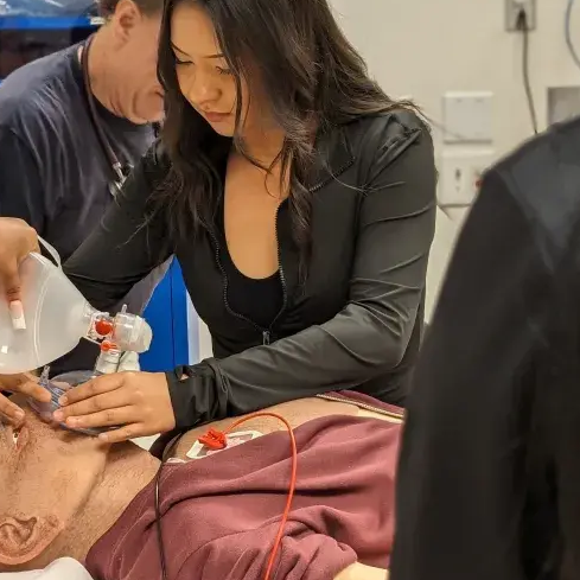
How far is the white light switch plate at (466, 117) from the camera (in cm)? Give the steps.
Edges: (467, 91), (466, 143)
Real size: about 12.3 cm
Size in pixels = sqrt((467 - 466)^2 + (143 - 91)^2) = 52 px
Focal length: about 1060 px
Depth = focal length * real size / size in pixels = 1060 * 12.3 / 52 = 250.7 cm
